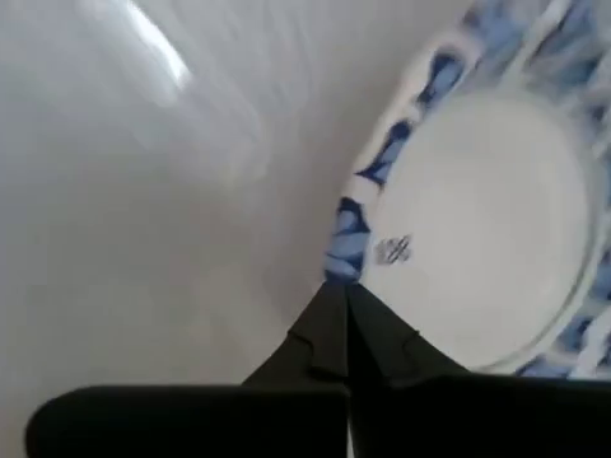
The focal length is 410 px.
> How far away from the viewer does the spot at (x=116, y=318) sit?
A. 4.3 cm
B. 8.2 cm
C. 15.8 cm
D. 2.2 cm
C.
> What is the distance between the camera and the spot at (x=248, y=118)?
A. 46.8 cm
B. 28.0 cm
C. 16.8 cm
C.
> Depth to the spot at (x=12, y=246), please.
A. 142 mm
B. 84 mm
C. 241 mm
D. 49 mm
A.
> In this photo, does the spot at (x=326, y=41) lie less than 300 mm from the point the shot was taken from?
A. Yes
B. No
A.
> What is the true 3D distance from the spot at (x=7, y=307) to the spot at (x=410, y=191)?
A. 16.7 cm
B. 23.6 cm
A.
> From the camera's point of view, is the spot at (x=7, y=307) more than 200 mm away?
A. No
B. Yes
A.
